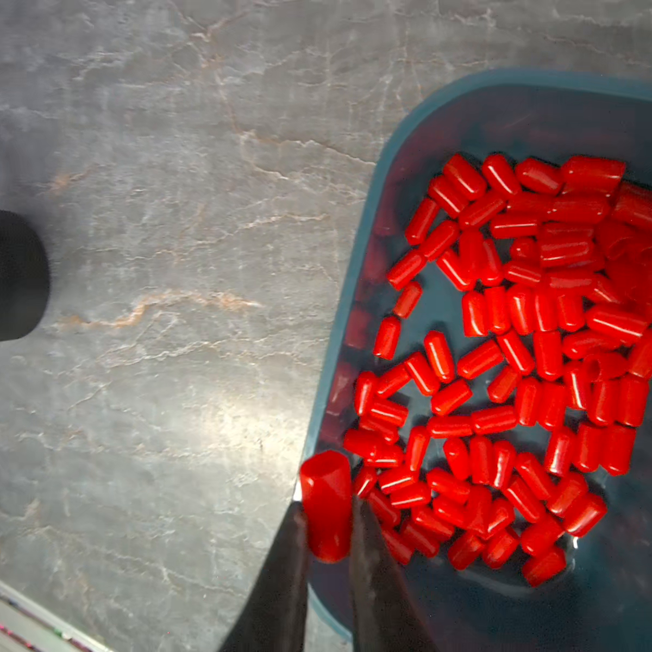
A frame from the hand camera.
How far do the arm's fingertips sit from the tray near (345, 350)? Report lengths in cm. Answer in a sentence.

The fingertips are 8.4 centimetres from the tray near (345, 350).

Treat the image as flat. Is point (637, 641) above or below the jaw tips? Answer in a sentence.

In the image, point (637, 641) is below the jaw tips.

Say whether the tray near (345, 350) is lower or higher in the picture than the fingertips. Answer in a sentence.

In the picture, the tray near (345, 350) appears higher than the fingertips.

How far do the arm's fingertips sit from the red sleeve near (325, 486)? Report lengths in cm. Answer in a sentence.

The fingertips are 1.7 centimetres from the red sleeve near (325, 486).

